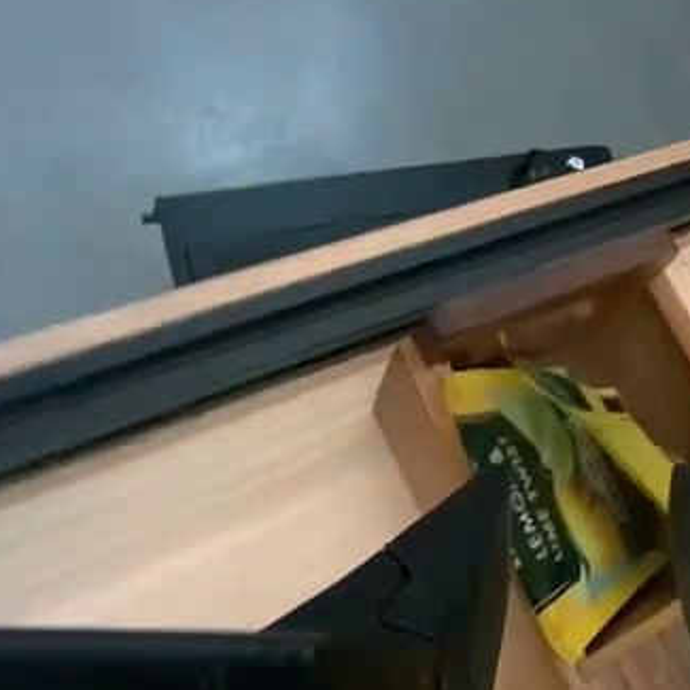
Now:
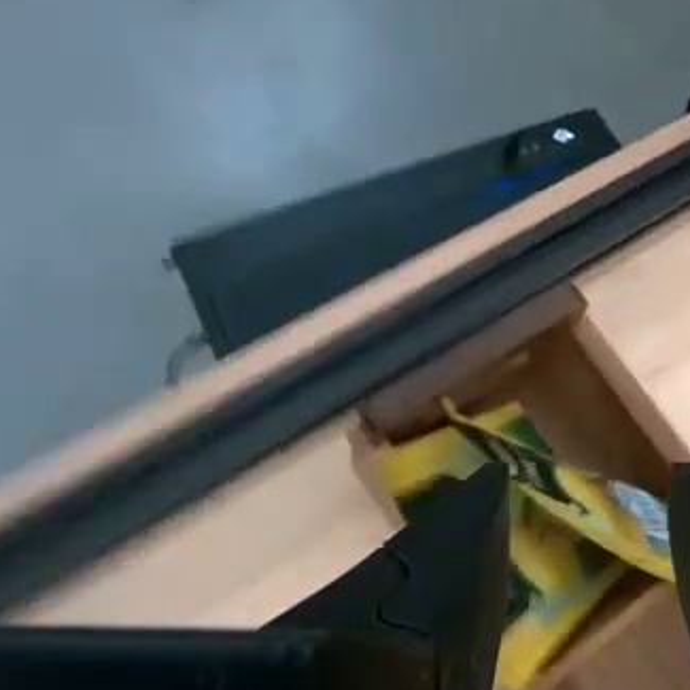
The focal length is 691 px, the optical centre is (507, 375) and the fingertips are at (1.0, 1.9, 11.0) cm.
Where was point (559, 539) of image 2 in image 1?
[607, 513]
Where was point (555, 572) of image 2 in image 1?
[602, 546]
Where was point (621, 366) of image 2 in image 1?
out of view
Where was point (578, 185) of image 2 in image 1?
[653, 159]
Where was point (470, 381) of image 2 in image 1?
[532, 320]
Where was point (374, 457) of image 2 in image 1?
[434, 376]
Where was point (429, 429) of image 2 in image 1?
[487, 364]
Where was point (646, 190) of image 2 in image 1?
out of view
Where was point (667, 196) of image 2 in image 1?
out of view
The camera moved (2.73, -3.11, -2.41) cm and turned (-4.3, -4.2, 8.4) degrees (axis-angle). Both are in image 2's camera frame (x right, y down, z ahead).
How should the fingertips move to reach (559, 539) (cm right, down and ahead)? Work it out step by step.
Match in image 1: (607, 513)
Lens distortion: small
Corrected for the turn = (607, 513) rotated by (4.3, 4.2, -8.4) degrees = (673, 442)
Shift in x = 673 − 559 = 114 px
Pixels from centre = 673 − 507 = 166 px
Depth = (focal length × move right − pixels from centre × move ahead) / shift = (691 × 2.73 − 166 × (-2.41)) / 114 = (1886.43 − (-400.06)) / 114 = 2286.49 / 114 = 20.1 cm
Right of the camera = (x − centre x) × depth / focal length = (559 − 507) × 20.1 / 691 = 1.5 cm
Down from the camera = (y − centre y) × depth / focal length = (539 − 375) × 20.1 / 691 = 4.8 cm
Offset = (right, down, depth) − fingertips = (1.5, 4.8, 20.1) − (1.0, 1.9, 11.0) = (0.5, 2.9, 9.1) cm
Would the fingertips close on that exact spot? no
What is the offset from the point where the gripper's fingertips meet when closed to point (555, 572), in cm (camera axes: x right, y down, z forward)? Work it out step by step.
Match in image 1: (602, 546)
Lens distortion: small
Corrected for the turn = (602, 546) rotated by (4.3, 4.2, -8.4) degrees = (673, 475)
Shift in x = 673 − 555 = 118 px
Pixels from centre = 673 − 507 = 166 px
Depth = (focal length × move right − pixels from centre × move ahead) / shift = (691 × 2.73 − 166 × (-2.41)) / 118 = (1886.43 − (-400.06)) / 118 = 2286.49 / 118 = 19.4 cm
Right of the camera = (x − centre x) × depth / focal length = (555 − 507) × 19.4 / 691 = 1.3 cm
Down from the camera = (y − centre y) × depth / focal length = (572 − 375) × 19.4 / 691 = 5.5 cm
Offset = (right, down, depth) − fingertips = (1.3, 5.5, 19.4) − (1.0, 1.9, 11.0) = (0.3, 3.6, 8.4) cm
Would the fingertips close on that exact spot? no
